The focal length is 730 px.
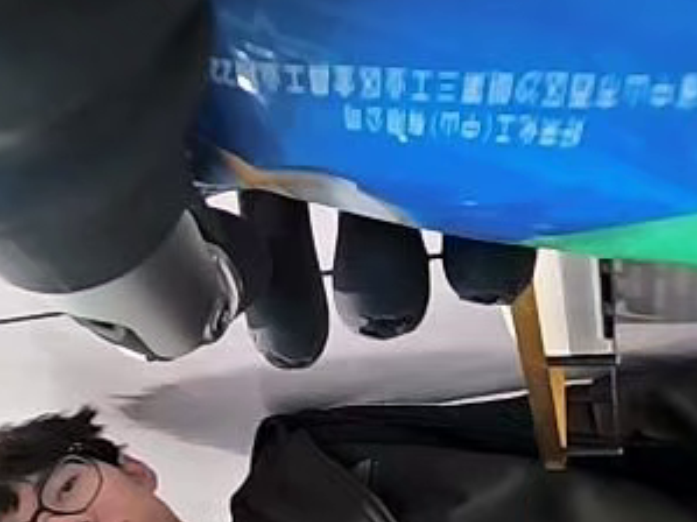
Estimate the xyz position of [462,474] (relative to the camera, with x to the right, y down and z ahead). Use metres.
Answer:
(0.074, 0.139, 0.467)

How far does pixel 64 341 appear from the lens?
598 mm

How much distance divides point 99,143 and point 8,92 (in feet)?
0.034

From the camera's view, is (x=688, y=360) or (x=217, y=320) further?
(x=688, y=360)

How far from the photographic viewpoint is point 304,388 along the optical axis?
0.588 m

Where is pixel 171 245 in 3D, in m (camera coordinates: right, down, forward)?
(-0.021, -0.002, 0.087)

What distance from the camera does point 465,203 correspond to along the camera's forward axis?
0.305ft

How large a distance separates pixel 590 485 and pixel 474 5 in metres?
0.405

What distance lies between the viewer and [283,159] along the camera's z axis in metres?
0.095

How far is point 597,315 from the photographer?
34.0 centimetres

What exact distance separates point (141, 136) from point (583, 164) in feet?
0.157

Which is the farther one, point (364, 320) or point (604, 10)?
point (364, 320)

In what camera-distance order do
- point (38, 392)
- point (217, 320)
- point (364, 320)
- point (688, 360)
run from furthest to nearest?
point (38, 392) → point (688, 360) → point (364, 320) → point (217, 320)

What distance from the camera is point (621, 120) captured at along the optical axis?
0.081 metres

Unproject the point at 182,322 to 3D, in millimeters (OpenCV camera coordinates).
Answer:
(-22, 8, 97)

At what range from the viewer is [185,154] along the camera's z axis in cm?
8.4

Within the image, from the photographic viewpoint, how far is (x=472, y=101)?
0.085m

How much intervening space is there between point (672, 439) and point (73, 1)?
1.593 ft

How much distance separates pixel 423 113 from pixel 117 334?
47mm

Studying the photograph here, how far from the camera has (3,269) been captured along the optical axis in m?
0.081

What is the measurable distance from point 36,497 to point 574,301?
17.18 inches

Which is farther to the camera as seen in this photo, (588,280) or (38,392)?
(38,392)

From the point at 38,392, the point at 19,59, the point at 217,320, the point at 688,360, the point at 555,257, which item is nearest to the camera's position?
the point at 19,59
